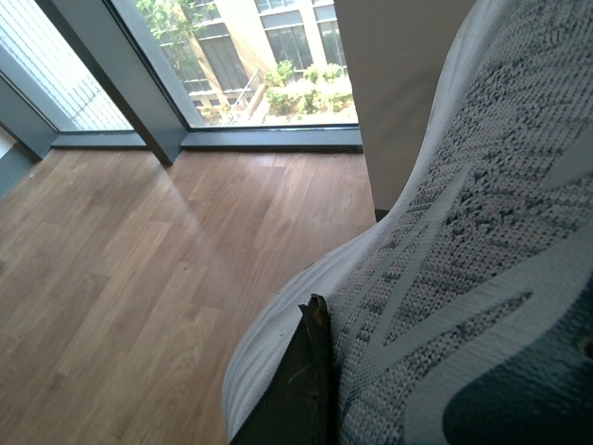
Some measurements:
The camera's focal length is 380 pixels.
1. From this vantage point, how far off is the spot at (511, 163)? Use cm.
The spot at (511, 163) sits about 7.0 cm away.
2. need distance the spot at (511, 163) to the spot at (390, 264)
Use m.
Roughly 0.030 m.
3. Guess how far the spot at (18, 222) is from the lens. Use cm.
About 153.9 cm.
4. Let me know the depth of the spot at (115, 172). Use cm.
Maybe 156.0 cm.
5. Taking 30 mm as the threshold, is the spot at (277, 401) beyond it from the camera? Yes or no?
yes
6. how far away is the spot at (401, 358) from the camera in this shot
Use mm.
The spot at (401, 358) sits about 65 mm away.
